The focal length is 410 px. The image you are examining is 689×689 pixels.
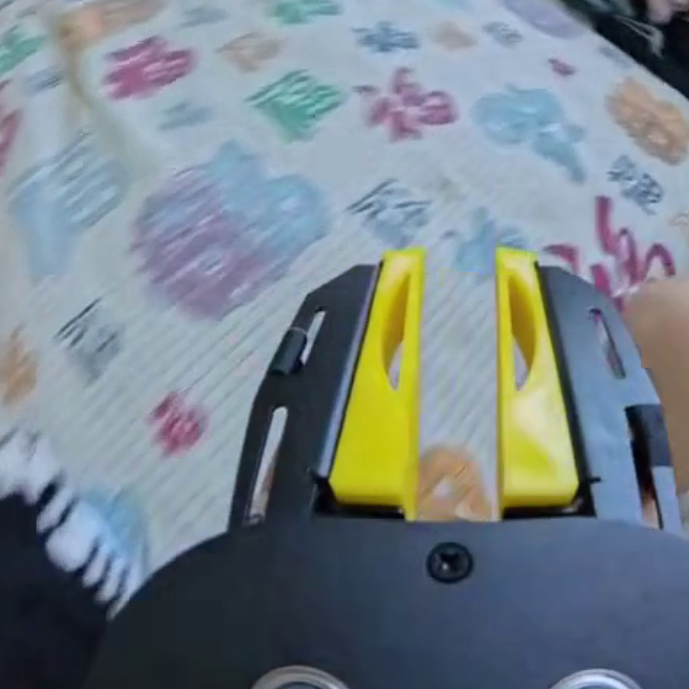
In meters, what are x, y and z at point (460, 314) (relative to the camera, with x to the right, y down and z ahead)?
(0.123, -0.030, 0.427)

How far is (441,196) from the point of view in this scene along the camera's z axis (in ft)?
1.52

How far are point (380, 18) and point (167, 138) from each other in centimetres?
41.0

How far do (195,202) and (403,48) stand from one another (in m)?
0.40

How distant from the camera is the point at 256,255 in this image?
442 mm

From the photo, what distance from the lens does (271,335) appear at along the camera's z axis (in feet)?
1.38

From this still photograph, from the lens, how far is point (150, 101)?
0.49m

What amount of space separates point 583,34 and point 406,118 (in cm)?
53.7

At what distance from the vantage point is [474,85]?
0.52 meters

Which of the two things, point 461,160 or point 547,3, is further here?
point 547,3

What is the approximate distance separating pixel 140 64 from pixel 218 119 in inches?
8.00

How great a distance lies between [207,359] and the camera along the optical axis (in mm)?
414

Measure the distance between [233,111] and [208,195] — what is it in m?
0.14

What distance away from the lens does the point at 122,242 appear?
0.44m

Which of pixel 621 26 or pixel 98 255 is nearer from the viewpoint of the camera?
pixel 98 255

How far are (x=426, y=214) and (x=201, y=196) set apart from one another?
10.65 inches

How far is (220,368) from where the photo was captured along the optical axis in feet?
1.35

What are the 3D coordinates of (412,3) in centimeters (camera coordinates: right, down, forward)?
(8.7, -61.2, 56.6)

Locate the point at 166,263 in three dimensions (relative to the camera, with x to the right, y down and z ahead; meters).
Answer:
(-0.200, -0.078, 0.438)

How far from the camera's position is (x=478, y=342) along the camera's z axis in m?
0.41
